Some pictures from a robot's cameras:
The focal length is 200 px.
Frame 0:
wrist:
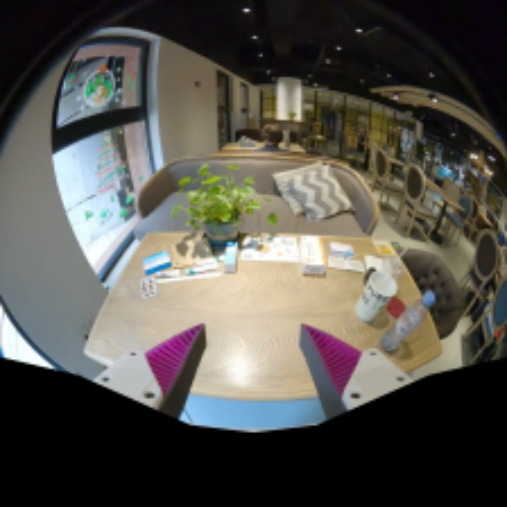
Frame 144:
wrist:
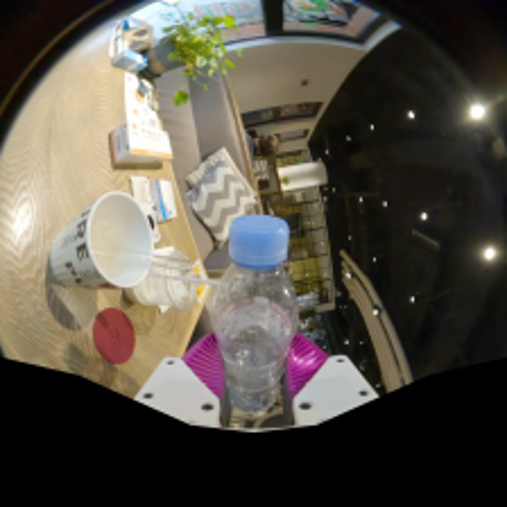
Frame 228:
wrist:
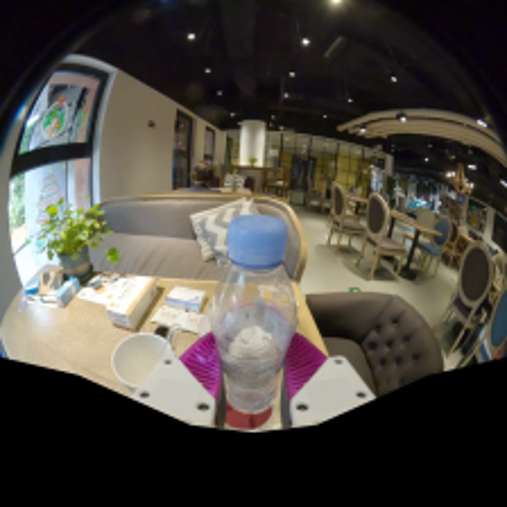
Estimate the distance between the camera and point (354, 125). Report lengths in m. approximately 3.970 m
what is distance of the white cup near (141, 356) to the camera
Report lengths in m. approximately 0.216 m
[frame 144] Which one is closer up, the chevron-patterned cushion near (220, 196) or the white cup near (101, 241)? the white cup
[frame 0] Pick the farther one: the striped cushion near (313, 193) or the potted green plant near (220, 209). the striped cushion
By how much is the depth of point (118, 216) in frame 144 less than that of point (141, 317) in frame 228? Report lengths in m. 0.237 m
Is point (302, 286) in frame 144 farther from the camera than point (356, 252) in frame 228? yes
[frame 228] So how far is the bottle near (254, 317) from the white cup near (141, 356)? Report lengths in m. approximately 0.231 m
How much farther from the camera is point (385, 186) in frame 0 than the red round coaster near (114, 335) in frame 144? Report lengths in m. 2.221 m
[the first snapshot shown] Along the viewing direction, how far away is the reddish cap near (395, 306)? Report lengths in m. approximately 0.525 m
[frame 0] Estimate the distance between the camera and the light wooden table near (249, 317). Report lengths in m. approximately 0.523 m
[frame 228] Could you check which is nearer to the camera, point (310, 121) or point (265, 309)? point (265, 309)
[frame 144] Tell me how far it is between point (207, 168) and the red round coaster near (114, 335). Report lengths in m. approximately 1.129 m
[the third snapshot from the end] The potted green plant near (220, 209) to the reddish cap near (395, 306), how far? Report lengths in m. approximately 0.680 m
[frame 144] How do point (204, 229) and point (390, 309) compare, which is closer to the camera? point (204, 229)
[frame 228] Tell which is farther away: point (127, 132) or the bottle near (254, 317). point (127, 132)
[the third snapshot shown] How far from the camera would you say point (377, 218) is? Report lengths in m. approximately 1.883 m
